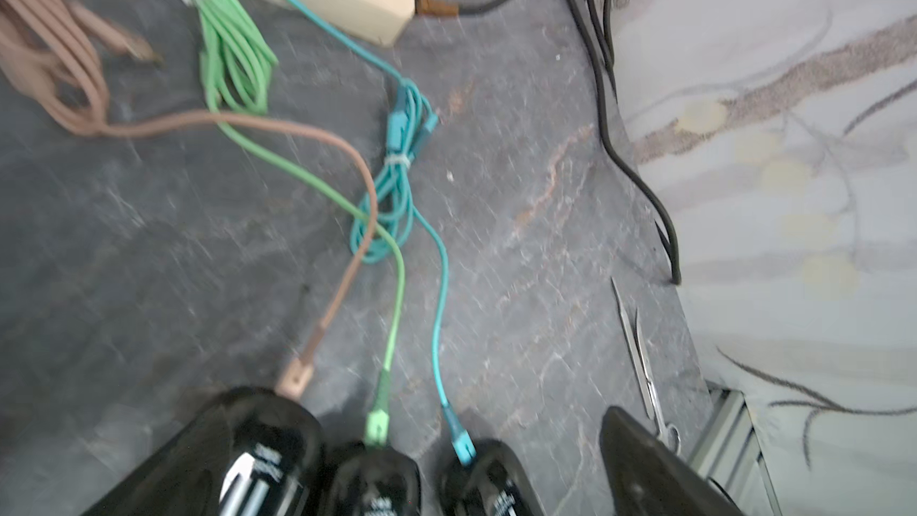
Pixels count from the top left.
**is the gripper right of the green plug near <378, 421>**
yes

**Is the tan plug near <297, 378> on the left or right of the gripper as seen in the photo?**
left

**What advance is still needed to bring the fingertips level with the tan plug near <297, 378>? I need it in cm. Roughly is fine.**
around 5 cm

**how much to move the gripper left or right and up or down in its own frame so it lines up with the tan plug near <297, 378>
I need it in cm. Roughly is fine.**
left: 5 cm, then down: 4 cm

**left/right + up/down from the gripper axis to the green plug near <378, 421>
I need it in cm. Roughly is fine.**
left: 2 cm, then down: 7 cm

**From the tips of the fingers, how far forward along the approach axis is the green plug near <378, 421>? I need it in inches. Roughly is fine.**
around 2 in

